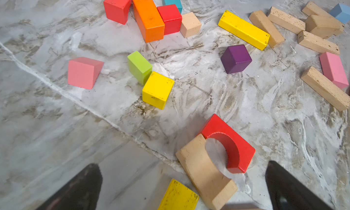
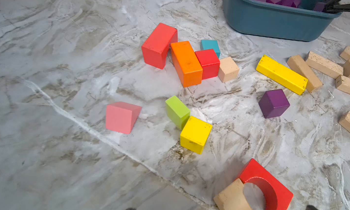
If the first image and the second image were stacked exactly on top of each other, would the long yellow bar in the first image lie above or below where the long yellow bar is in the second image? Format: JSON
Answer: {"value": "above"}
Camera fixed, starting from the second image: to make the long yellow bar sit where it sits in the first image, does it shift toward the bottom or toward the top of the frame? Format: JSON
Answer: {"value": "toward the top"}
